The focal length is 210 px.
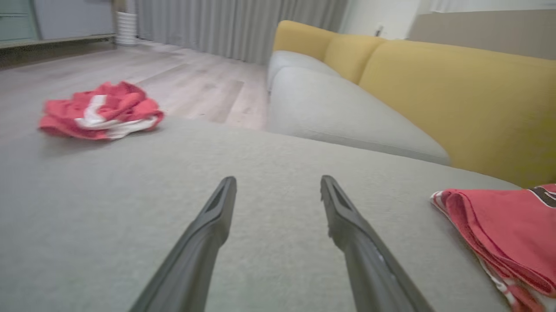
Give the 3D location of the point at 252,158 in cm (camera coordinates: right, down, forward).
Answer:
(-3.7, -1.0, 31.0)

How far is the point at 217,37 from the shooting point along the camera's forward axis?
10.664 feet

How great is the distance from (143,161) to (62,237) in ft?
0.376

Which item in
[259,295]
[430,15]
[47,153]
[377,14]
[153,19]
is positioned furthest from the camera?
[153,19]

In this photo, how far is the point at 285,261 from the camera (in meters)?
0.185

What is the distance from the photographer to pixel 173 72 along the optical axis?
200.6 centimetres

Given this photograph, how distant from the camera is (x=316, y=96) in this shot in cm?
81.5

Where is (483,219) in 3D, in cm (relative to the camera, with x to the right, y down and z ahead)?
(23.7, 6.3, 23.3)

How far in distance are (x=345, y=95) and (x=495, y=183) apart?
0.634m

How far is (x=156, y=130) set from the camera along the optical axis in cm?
33.4

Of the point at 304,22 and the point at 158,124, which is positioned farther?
the point at 304,22

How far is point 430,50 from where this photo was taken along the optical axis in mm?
940

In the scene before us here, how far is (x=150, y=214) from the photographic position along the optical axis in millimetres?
197

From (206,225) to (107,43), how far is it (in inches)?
137.19

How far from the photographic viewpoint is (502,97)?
0.593 meters

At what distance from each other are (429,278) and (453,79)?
2.867ft

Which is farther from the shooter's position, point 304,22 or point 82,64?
point 304,22

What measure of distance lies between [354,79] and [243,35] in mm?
2389

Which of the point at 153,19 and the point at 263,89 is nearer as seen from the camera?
the point at 263,89

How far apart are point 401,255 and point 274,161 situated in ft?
0.630

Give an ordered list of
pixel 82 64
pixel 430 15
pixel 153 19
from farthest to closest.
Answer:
pixel 153 19 → pixel 82 64 → pixel 430 15

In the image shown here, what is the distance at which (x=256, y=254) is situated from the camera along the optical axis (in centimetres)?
18.5

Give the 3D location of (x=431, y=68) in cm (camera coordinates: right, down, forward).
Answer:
(65.9, -41.6, 88.2)
